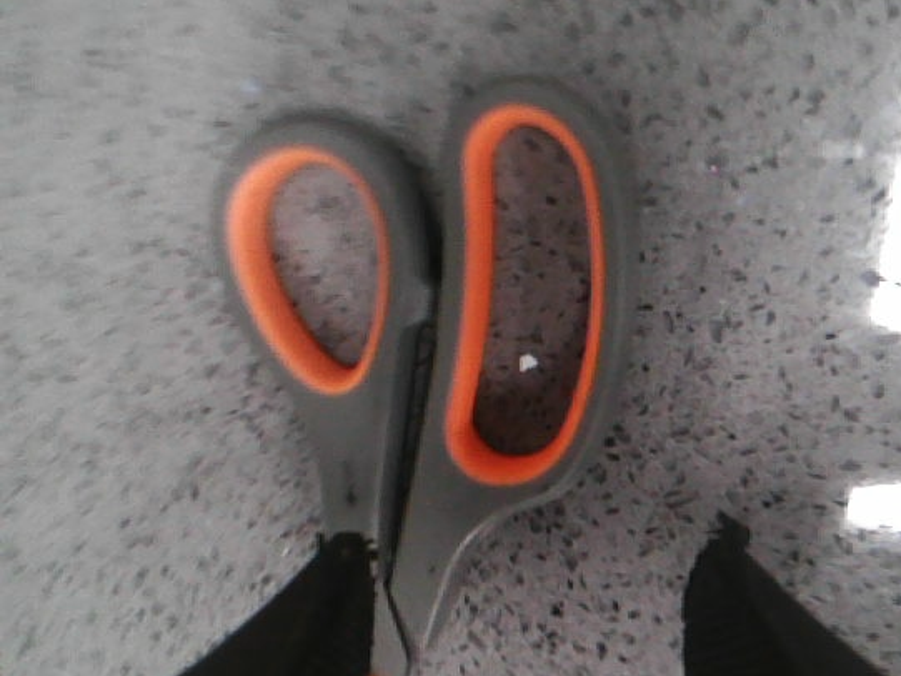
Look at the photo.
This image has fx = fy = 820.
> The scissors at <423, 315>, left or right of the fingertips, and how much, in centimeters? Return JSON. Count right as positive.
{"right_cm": -1.9}
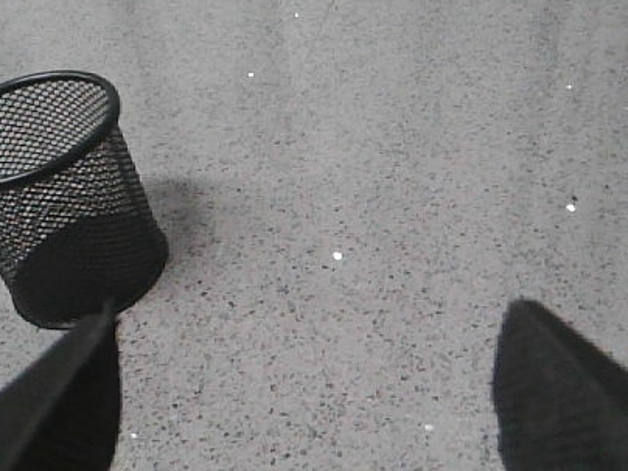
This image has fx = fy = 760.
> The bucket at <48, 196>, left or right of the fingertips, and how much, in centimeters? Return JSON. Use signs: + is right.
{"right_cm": -11.2}
